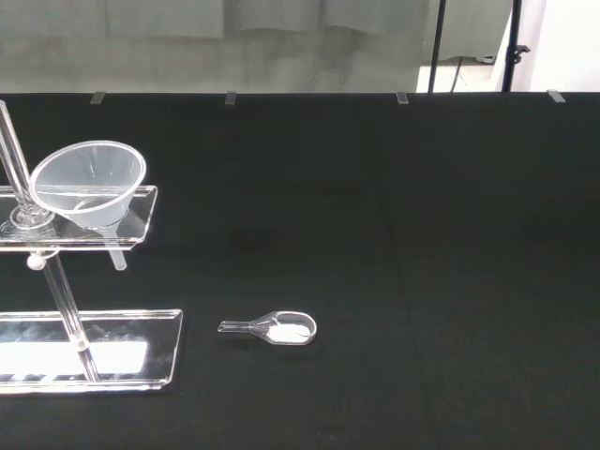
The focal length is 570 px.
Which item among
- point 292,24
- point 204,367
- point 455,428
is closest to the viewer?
point 455,428

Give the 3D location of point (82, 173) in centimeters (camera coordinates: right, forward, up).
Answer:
(-18.9, 49.6, 4.5)

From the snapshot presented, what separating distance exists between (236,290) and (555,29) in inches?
42.30

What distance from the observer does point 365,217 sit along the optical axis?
783 mm

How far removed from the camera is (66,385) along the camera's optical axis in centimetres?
56.8

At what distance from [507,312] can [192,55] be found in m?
0.918

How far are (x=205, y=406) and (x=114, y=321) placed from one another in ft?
0.502

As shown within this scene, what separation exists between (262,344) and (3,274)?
1.079 ft

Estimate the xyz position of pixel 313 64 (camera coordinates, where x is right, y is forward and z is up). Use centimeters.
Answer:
(2.5, 130.7, 36.9)

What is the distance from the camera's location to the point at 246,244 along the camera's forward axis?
735 mm

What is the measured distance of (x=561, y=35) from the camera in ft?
4.363

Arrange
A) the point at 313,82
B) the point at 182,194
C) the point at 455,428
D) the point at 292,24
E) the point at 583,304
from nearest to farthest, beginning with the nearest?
the point at 455,428 < the point at 583,304 < the point at 182,194 < the point at 292,24 < the point at 313,82

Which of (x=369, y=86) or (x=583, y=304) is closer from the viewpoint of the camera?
(x=583, y=304)

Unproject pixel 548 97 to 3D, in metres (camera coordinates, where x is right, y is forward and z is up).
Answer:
(0.454, 1.067, 0.238)

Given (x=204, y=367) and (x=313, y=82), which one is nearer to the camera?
(x=204, y=367)

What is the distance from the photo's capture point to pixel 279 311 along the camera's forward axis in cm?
65.0

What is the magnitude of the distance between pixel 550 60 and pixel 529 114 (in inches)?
17.97

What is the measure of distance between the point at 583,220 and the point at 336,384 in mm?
443

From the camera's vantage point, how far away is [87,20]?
121.2cm

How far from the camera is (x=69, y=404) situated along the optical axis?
1.816 ft

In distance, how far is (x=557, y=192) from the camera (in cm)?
83.9

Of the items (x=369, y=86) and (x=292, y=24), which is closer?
(x=292, y=24)

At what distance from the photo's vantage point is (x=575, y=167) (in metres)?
0.891
